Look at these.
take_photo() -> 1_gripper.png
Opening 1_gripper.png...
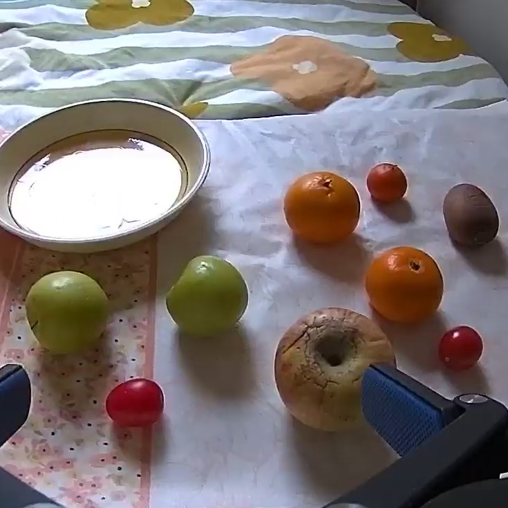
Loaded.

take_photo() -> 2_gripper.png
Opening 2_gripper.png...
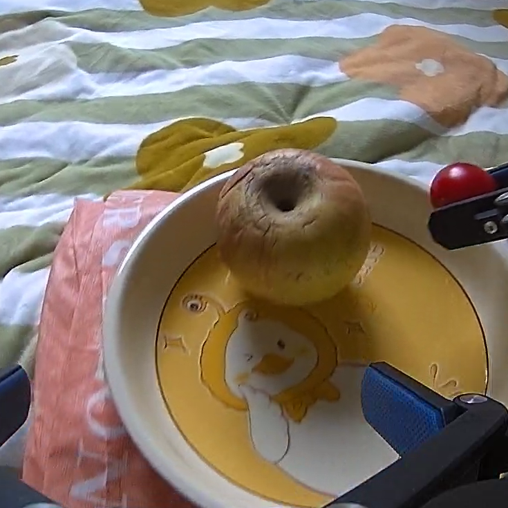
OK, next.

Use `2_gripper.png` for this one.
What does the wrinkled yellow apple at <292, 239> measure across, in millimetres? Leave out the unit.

67

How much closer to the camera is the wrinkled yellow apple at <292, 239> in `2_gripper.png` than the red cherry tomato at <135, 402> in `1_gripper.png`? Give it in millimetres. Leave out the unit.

89

